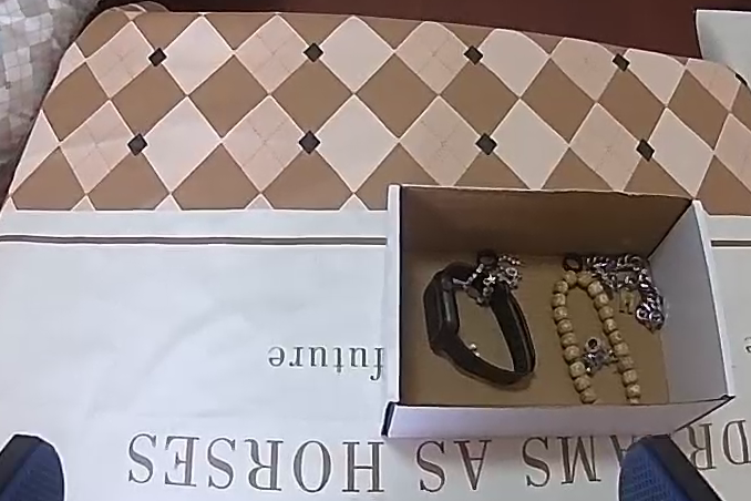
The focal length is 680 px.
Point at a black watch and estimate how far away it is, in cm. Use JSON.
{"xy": [489, 282], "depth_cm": 38.1}
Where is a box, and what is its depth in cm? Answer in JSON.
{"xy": [433, 226], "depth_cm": 38.7}
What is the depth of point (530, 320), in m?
0.39
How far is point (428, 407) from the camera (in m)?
0.30
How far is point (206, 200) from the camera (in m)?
0.44
